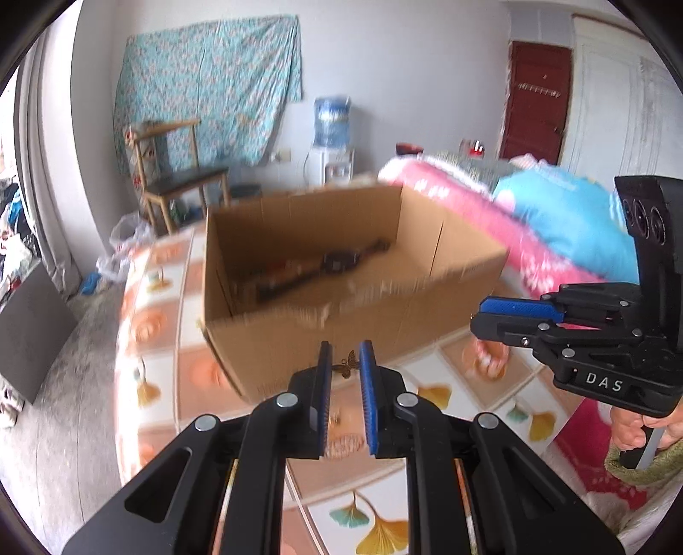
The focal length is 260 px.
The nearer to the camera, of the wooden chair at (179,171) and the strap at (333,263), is the strap.
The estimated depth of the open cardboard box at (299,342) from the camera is 19.1 cm.
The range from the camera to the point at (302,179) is 190.5 cm.
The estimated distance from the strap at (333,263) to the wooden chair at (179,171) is 136.3 cm.
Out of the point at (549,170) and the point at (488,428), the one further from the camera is the point at (549,170).
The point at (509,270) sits 42.3 cm from the camera.
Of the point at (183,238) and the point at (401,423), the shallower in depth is the point at (401,423).
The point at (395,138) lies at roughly 196.0 cm from the camera.
